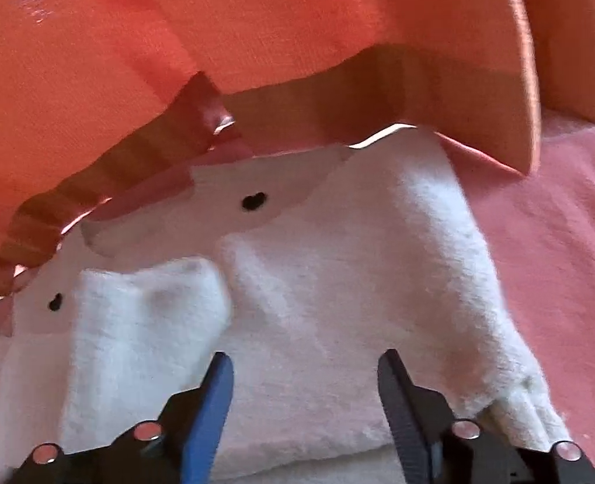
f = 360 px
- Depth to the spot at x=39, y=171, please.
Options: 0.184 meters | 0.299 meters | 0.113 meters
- 0.299 meters
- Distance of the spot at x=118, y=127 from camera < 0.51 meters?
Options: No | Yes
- Yes
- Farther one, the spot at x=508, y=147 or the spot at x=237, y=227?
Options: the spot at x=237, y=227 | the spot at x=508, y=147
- the spot at x=237, y=227
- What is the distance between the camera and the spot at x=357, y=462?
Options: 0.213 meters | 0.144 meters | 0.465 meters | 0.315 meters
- 0.144 meters
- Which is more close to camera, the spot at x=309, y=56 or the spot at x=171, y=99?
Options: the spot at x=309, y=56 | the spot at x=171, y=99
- the spot at x=309, y=56
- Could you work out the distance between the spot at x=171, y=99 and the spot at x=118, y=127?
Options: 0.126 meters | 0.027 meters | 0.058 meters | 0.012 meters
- 0.058 meters
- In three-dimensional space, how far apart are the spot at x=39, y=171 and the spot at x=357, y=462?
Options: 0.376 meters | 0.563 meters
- 0.376 meters
